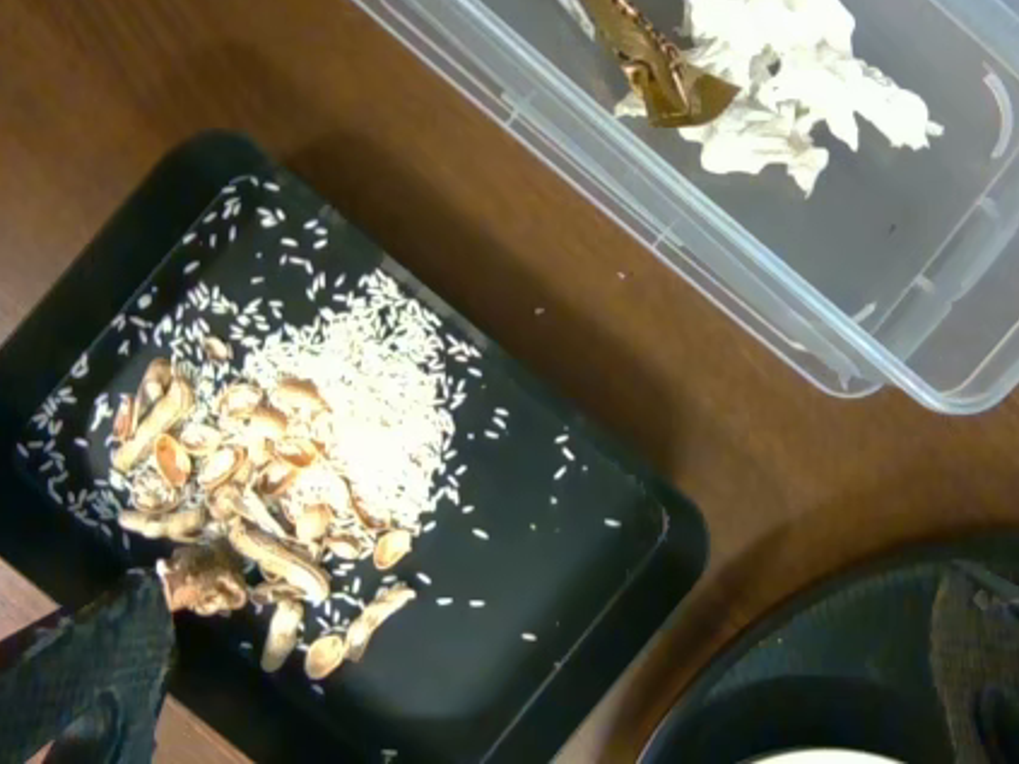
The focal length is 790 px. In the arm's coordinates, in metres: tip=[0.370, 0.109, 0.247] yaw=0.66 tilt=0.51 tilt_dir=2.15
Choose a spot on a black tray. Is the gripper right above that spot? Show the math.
Black tray: pixel (463, 692)
Going straight down, the gripper lands at: (528, 440)
Gap right in the picture ≈ -0.026 m
Gap up in the picture ≈ -0.112 m
Picture right, in the arm's axes = (cos(yaw), sin(yaw)) = (cos(0.66), sin(0.66)) = (0.790, 0.613)
Picture up, in the arm's axes = (-sin(yaw), cos(yaw)) = (-0.613, 0.790)
Move = gap right × picture right + gap up × picture up = -0.026 × (0.790, 0.613) + (-0.112) × (-0.613, 0.790) = (0.048, -0.104) m
Goal = tip + move = (0.370, 0.109) + (0.048, -0.104) = (0.418, 0.005) m
Length of the move = √(0.048² + (-0.104)²) = 0.115 m
Lined up (within 0.02 m)? 0.115 ≥ 0.02, so no
